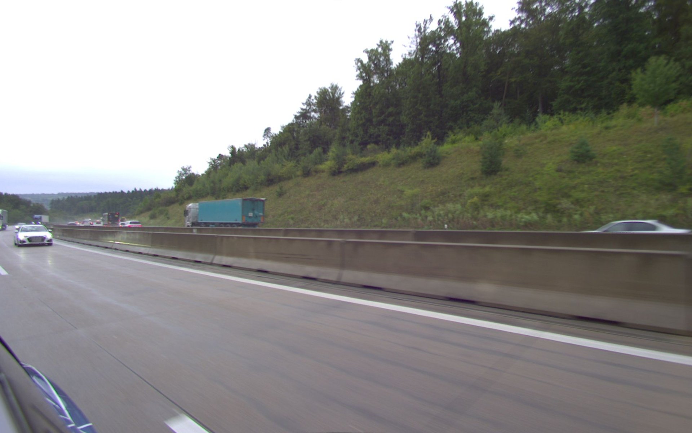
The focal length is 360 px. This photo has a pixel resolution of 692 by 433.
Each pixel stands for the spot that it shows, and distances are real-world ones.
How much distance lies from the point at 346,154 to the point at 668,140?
117ft

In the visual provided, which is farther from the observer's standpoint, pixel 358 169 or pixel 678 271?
pixel 358 169

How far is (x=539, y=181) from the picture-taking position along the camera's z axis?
1078 inches

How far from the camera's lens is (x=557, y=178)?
26.8 metres

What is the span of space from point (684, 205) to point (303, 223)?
34.9 meters

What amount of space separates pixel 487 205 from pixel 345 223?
1495cm

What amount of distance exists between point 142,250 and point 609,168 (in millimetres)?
32621

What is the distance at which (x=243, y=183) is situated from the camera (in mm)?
72140

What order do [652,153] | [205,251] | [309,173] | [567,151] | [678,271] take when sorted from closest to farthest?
[678,271] → [205,251] → [652,153] → [567,151] → [309,173]

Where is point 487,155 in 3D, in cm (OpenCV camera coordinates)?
(1391, -550, 3401)

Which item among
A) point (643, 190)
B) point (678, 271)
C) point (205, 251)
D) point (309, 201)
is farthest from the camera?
point (309, 201)

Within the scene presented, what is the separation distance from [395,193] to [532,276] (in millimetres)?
34682

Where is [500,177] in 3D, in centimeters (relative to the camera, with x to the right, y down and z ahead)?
(1487, -342, 3343)

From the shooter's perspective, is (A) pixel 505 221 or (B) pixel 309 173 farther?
(B) pixel 309 173

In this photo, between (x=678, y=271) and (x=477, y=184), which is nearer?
(x=678, y=271)

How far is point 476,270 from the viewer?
634 centimetres

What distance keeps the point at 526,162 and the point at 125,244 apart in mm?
33312

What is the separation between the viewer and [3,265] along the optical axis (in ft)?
43.7

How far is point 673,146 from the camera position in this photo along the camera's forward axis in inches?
1058

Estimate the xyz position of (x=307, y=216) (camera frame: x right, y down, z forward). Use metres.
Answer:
(-4.21, 0.14, 46.46)

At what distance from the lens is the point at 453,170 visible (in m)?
39.0

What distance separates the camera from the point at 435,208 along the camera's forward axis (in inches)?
1337

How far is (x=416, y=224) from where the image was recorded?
109 feet
